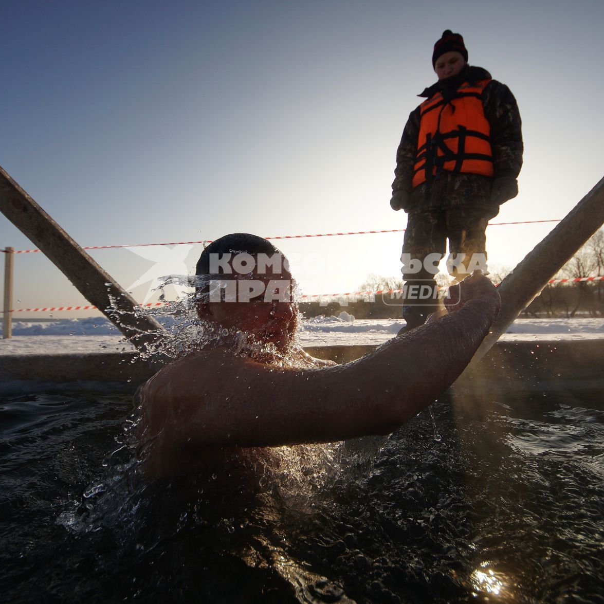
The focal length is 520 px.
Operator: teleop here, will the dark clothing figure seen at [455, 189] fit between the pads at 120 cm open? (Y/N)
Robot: Y.
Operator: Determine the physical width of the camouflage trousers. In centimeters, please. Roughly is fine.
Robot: 40
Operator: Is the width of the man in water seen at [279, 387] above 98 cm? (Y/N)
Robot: N.
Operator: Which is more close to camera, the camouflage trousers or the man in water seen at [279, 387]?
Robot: man in water
